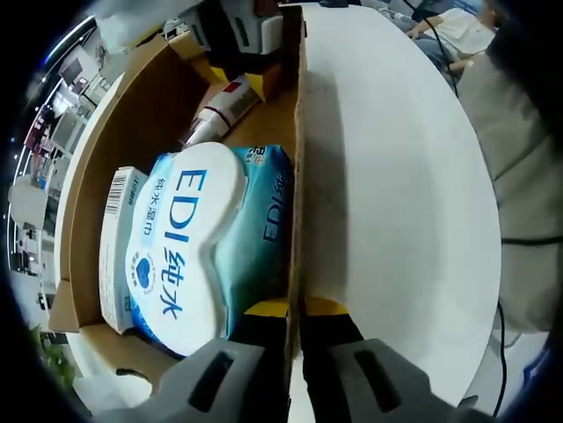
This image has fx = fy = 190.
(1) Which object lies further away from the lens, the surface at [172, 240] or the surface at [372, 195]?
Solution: surface at [372, 195]
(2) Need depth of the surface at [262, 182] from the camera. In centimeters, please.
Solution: 8.9
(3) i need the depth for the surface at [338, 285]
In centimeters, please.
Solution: 11.9
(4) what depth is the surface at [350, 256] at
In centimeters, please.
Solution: 12.2
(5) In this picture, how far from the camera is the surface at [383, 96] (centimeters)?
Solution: 15.1
